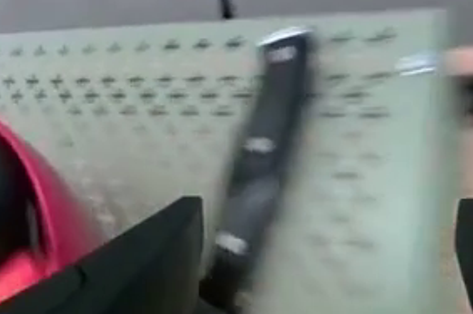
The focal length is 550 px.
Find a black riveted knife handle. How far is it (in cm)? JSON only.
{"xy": [266, 149], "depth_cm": 20.0}
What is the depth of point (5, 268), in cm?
14.4
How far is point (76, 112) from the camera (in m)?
0.25
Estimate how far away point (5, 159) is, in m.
0.16
